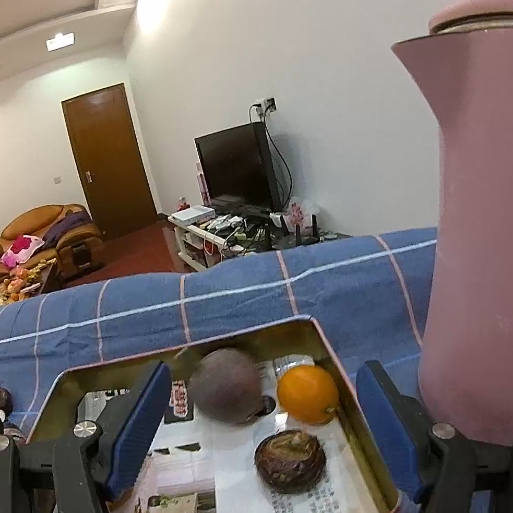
Operator: Give your best guess for how wide the purple fruit at (227, 386) is.
Robot: about 1.7 in
Operator: Say which is more distant from the camera: the purple fruit at (227, 386) or the tray at (92, 381).
Robot: the tray
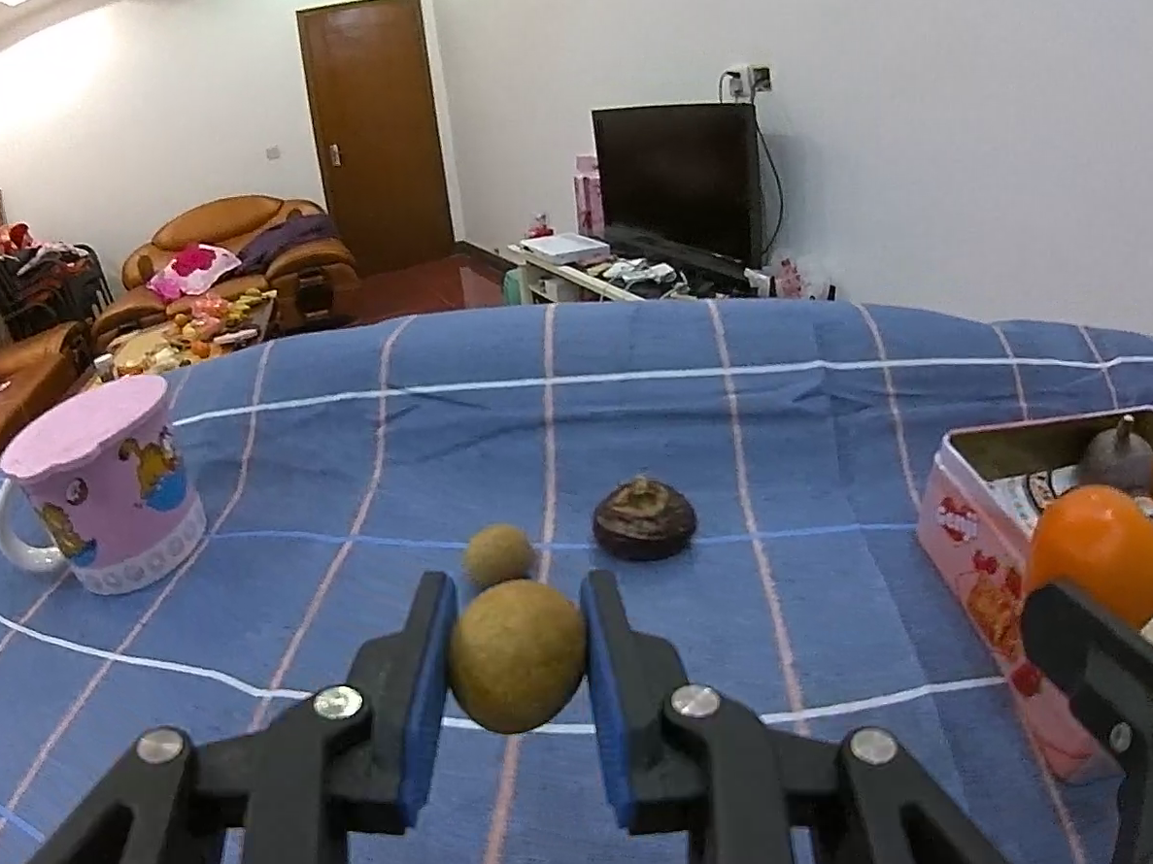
Operator: Give your best guess for how wide the dark fruit at (643, 517) is.
Robot: about 1.6 in
Operator: Say which is more distant from the camera: the smaller brown fruit at (497, 551) or the round brown-green fruit at (517, 656).
Robot: the smaller brown fruit
